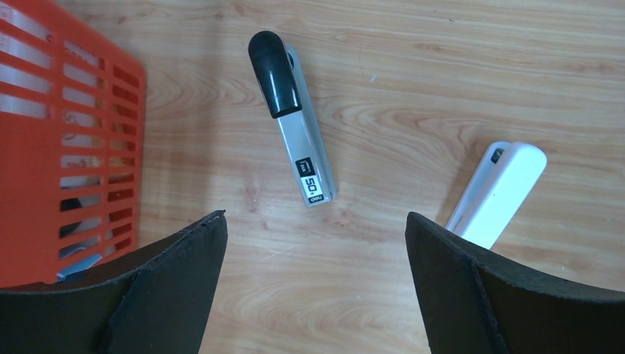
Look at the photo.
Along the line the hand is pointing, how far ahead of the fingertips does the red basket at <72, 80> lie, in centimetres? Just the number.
10.1

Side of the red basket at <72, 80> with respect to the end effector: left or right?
left

